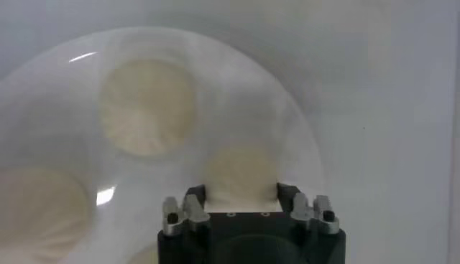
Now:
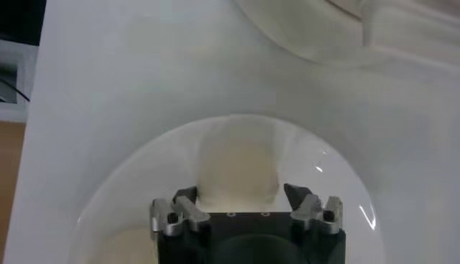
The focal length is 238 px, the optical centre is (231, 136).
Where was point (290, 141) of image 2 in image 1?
[204, 57]
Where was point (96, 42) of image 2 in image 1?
out of view
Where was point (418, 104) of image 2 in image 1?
[352, 18]
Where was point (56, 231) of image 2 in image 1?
out of view
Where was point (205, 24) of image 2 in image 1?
out of view
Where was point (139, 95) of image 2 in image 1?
[18, 14]
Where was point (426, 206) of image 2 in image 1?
[369, 127]
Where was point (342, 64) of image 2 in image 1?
out of view
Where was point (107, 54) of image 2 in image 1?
out of view
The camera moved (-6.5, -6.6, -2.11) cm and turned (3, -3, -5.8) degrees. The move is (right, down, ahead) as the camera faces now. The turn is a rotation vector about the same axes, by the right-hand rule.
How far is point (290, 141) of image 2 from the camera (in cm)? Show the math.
Match in image 1: (204, 57)
Lens distortion: small
Corrected for the turn = (204, 57) rotated by (-3, 3, 5.8) degrees = (224, 69)
Shift in y = 69 - 141 = -72 px
Pixels from centre = 69 - 136 = -67 px
Depth = (focal length · move down - pixels from centre · move ahead) / shift = (238 · (-6.6) - (-67) · (-2.11)) / (-72) = (-1570.8 - 141.37) / (-72) = -1712.17 / (-72) = 23.8 cm
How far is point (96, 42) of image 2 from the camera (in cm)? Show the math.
Match in image 1: out of view, so can't triangulate
Depth ≈ 22.0 cm
